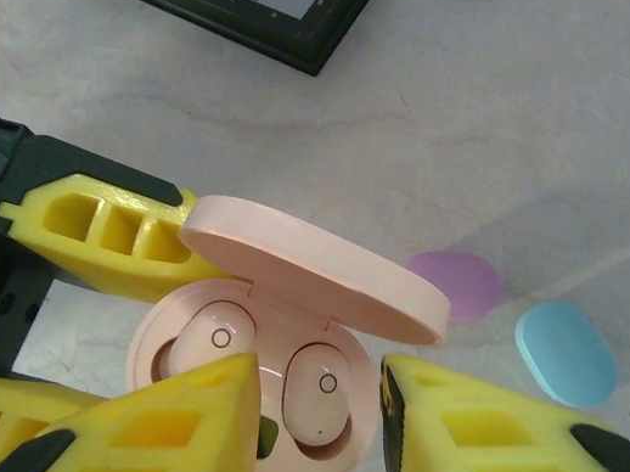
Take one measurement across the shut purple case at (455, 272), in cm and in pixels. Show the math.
Actual span ≈ 4.7 cm
Edge pixels: (436, 250), (489, 311)
Span in pixels = √((489 − 436)² + (311 − 250)²) = 81 px
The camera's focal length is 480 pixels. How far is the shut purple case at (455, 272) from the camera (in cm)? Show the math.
Depth = focal length × actual span / span in pixels = 480 × 4.7 / 81 = 27.9 cm
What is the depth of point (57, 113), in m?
0.409
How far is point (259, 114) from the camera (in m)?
0.381
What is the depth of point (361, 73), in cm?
38.2
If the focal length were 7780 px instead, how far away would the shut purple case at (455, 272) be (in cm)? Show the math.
Depth = focal length × actual span / span in pixels = 7780 × 4.7 / 81 = 451.4 cm
